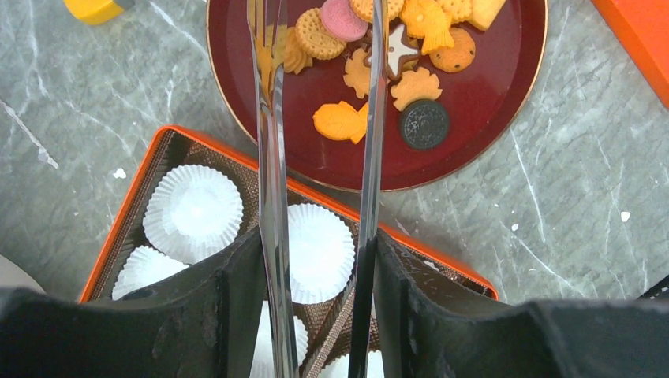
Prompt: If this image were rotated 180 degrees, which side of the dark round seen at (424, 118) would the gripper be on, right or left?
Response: Right.

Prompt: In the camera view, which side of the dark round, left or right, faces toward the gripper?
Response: Left.

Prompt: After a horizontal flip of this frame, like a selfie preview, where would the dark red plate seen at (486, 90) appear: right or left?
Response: Left.

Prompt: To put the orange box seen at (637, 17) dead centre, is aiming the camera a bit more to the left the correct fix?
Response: No.

